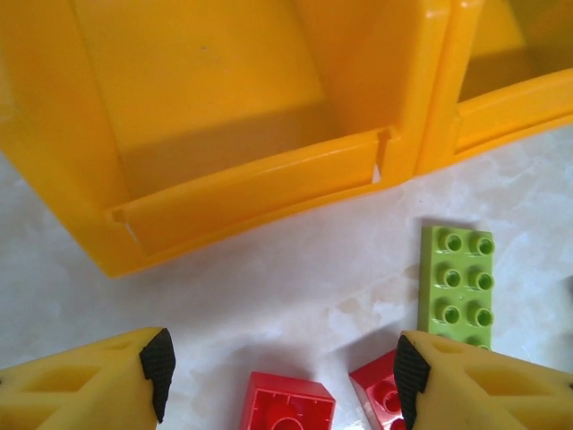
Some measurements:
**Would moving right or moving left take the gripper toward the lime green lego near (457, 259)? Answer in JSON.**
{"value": "right"}

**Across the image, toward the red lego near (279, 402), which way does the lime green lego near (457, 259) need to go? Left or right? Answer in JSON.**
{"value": "left"}

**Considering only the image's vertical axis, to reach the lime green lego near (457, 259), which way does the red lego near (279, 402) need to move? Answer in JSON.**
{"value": "up"}

